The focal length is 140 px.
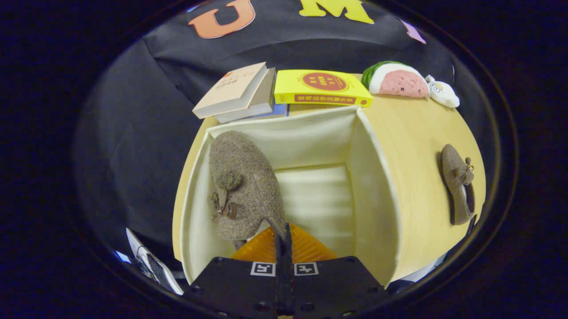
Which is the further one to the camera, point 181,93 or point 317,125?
point 181,93

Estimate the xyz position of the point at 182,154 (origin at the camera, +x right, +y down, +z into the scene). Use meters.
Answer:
(-0.610, -0.046, 0.656)

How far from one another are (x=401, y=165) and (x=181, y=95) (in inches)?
40.36

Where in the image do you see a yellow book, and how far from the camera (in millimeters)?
[322, 88], 314 millimeters

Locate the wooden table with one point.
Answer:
(417, 133)

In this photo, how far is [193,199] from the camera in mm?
124

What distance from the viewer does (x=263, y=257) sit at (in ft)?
0.249

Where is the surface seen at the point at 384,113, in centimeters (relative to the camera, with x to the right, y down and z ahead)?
(27.4, -16.0, 31.7)

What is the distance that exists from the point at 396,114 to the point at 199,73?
908mm

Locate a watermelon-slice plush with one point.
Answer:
(395, 79)

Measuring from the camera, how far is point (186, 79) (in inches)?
19.86

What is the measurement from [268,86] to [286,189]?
12.17 inches

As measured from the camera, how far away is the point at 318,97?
0.318 meters

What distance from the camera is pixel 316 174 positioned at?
0.849 feet

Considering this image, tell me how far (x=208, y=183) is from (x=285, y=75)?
15.52 inches

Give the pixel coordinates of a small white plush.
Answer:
[444,93]

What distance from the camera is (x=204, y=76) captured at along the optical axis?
1.724 ft

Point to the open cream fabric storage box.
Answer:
[371, 185]

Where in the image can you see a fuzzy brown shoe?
(244, 181)

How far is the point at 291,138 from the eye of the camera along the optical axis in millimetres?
172

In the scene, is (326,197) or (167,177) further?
(167,177)

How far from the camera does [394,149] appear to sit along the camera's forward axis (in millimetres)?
255
